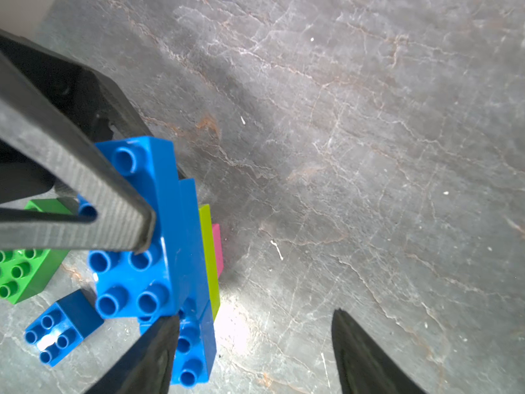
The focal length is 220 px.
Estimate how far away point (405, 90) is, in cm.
15.4
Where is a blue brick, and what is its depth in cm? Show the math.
Position in the image: (70, 319)
Opposite edges: (46, 310), (77, 345)
Size in the image = sqrt((77 - 46)^2 + (345 - 310)^2) = 47 px
True size: about 3.1 cm
Depth = focal length * true size / size in the image = 220 * 3.1 / 47 = 14.5 cm
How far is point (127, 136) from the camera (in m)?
0.115
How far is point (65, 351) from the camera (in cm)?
15.4
